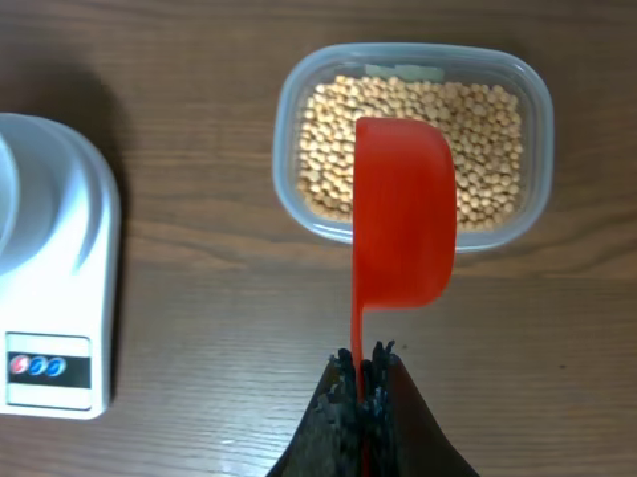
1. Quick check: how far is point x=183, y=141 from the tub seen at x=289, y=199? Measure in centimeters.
13.7
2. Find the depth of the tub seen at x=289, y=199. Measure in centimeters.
25.3
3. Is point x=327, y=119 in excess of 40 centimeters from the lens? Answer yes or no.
no
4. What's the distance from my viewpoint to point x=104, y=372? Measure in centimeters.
32.6
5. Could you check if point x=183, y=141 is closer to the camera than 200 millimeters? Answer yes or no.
no
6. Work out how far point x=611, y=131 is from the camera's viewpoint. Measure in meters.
0.296
